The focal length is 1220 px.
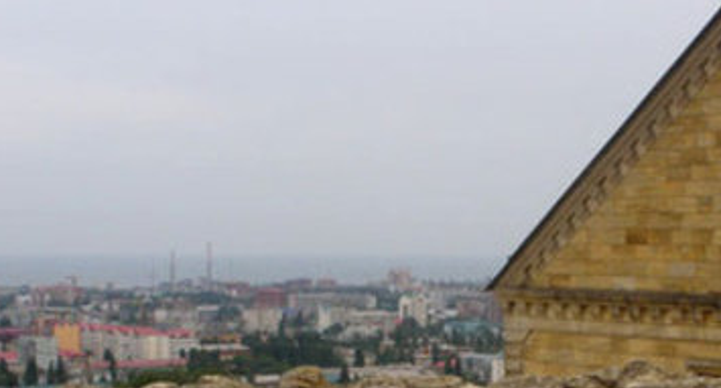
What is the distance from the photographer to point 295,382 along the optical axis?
5.37 m

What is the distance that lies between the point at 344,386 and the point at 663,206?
9104mm

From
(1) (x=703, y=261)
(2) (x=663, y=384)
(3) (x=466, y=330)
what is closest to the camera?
(2) (x=663, y=384)

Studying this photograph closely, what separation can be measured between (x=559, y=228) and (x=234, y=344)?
47.2 metres

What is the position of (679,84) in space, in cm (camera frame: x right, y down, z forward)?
(361, -124, 1376)

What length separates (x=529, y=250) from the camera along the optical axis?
49.2 ft

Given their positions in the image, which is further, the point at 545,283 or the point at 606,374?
the point at 545,283

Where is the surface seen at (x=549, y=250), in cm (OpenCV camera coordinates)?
(231, 70, 1486)

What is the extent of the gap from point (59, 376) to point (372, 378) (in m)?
45.1

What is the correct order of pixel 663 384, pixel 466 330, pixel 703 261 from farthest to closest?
1. pixel 466 330
2. pixel 703 261
3. pixel 663 384

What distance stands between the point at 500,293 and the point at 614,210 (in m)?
1.92

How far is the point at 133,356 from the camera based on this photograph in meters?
61.9

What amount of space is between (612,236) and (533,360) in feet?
6.36

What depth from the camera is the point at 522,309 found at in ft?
49.7

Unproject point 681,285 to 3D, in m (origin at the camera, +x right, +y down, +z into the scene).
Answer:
(3.60, 1.02, 13.56)

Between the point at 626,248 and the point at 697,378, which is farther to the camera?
the point at 626,248

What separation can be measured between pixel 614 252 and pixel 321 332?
6098 centimetres

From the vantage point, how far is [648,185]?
13994 millimetres

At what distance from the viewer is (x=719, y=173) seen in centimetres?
1335

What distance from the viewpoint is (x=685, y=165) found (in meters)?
13.7

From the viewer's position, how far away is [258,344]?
59156 mm

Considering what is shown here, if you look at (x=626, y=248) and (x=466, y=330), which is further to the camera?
(x=466, y=330)

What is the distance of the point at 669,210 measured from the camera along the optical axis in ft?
45.2
